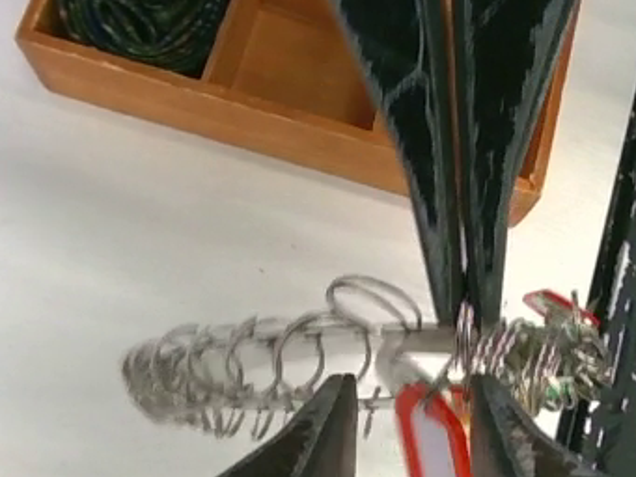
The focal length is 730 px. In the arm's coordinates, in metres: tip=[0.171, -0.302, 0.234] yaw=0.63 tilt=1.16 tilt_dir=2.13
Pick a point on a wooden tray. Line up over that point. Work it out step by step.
Wooden tray: at (280, 69)
Where the gripper would land: (347, 453)
Gap right in the image ≈ -0.041 m
Gap up in the image ≈ 0.205 m
Image right, in the arm's axes = (cos(yaw), sin(yaw)) = (cos(0.63), sin(0.63)) = (0.808, 0.589)
Image up, in the arm's axes = (-sin(yaw), cos(yaw)) = (-0.589, 0.808)
Move = gap right · image right + gap up · image up = -0.041 · (0.808, 0.589) + 0.205 · (-0.589, 0.808) = (-0.154, 0.141) m
Target = tip + move = (0.171, -0.302) + (-0.154, 0.141) = (0.017, -0.161) m
Length of the move = √((-0.154)² + 0.141²) = 0.209 m
Lined up to begin with (within 0.02 m)? 0.209 ≥ 0.02, so no
